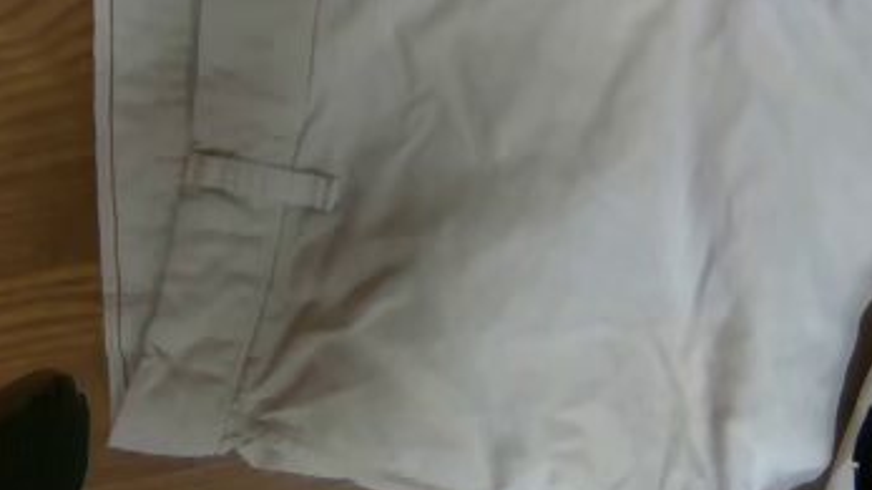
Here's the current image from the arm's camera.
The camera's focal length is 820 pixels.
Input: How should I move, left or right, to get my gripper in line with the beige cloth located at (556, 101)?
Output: right
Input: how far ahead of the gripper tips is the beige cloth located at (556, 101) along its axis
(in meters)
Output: 0.220
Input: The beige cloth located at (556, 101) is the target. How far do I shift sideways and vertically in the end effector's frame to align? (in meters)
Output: right: 0.031; down: 0.059
